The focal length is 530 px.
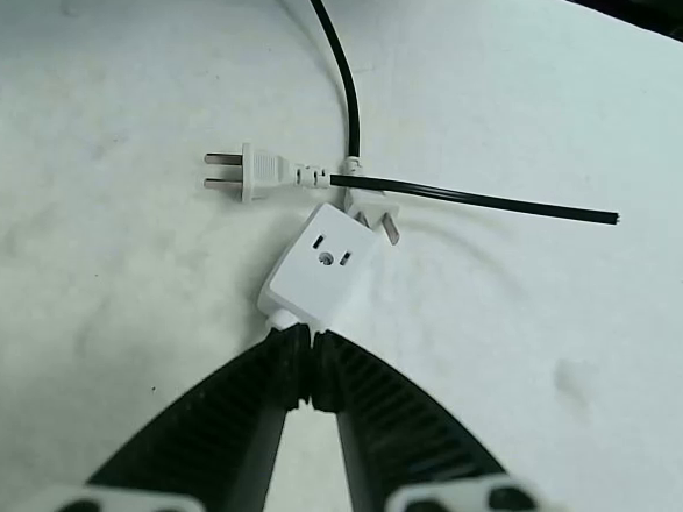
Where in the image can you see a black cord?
(261, 172)

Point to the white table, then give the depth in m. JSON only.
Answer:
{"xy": [99, 289], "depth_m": 0.206}

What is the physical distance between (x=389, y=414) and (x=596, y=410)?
18.4cm

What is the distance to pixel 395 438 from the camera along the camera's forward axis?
94mm

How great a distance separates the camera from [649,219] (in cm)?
32.4

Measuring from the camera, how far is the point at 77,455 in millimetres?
173

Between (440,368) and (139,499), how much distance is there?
6.80 inches

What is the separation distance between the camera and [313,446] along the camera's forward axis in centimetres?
20.0

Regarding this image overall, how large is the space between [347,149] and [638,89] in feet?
0.860

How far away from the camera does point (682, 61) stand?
1.484 ft

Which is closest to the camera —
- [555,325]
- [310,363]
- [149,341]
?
[310,363]

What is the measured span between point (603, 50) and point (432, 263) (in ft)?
0.910

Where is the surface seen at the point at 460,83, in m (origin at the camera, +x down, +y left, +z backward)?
(-0.107, -0.073, -0.332)

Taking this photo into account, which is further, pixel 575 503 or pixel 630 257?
pixel 630 257

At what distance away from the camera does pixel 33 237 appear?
20.8cm

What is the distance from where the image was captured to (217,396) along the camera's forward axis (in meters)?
0.107

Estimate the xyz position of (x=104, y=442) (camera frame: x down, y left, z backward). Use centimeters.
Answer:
(6.4, 8.1, -17.8)

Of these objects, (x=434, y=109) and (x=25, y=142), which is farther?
(x=434, y=109)

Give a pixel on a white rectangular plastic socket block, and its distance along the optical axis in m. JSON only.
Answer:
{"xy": [320, 265], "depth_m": 0.220}

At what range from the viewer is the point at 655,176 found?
0.351 metres
